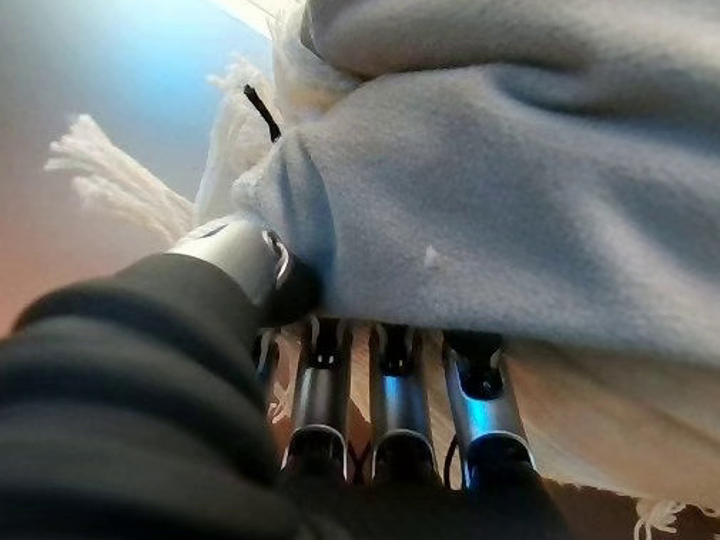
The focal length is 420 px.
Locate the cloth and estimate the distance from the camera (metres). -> x=561, y=163, 0.08 m
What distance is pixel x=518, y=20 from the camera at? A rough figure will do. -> about 0.08 m
